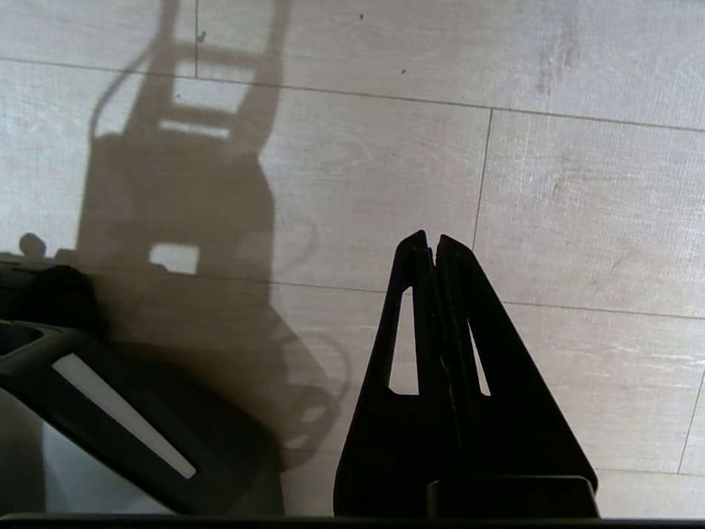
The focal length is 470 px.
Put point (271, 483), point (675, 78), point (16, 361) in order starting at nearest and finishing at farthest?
point (16, 361)
point (675, 78)
point (271, 483)

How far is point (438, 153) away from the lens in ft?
1.559

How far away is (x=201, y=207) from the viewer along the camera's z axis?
50.3cm

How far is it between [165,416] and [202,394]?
200 mm

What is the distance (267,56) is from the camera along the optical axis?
46.5 cm

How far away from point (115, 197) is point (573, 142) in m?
0.470

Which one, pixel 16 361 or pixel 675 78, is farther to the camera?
pixel 675 78

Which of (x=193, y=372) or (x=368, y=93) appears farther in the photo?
(x=193, y=372)

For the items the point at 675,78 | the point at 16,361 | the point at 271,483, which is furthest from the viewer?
the point at 271,483

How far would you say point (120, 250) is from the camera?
51.9 centimetres

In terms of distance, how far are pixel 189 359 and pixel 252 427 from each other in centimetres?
10.6

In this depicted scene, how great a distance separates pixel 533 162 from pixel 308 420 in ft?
1.241

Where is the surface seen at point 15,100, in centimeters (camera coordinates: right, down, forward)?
(-32.5, -16.0, 49.0)

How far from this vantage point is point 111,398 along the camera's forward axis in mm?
330

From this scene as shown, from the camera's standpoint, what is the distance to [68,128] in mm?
493

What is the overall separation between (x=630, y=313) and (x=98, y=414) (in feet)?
1.660

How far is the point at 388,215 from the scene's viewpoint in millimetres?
493

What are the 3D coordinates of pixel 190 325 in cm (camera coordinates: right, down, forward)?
(-17.5, 6.6, 53.4)

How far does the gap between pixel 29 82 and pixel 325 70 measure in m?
0.285

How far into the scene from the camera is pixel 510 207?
18.99 inches

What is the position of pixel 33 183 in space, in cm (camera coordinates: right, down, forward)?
(-32.1, -8.2, 50.8)

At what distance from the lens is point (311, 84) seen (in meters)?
0.468

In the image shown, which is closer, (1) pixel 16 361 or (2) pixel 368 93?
(1) pixel 16 361
